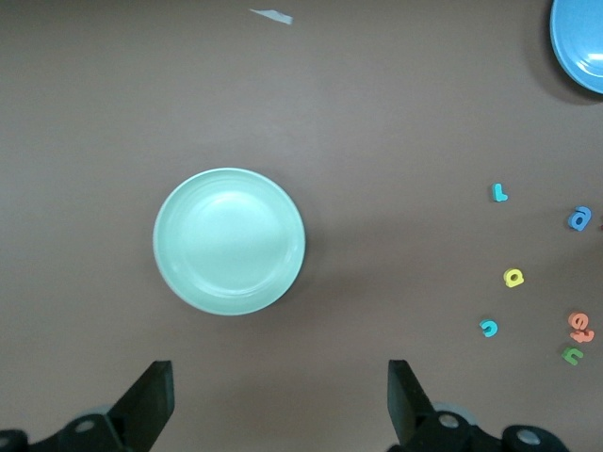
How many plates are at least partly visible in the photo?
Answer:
Two plates
What's the distance from my viewpoint to the spot at pixel (396,387)?
Answer:
It's roughly 13.5 centimeters from the lens.
How much distance separates the camera from the spot at pixel (374,67)?
Answer:
48.2 centimeters, roughly.
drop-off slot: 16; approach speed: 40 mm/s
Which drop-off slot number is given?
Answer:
The drop-off slot is number 16.
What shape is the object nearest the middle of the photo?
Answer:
Round
Compute the depth of the green plate at (228,241) in camera coordinates.
Answer:
Roughly 49.4 centimeters.
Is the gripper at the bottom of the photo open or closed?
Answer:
Open
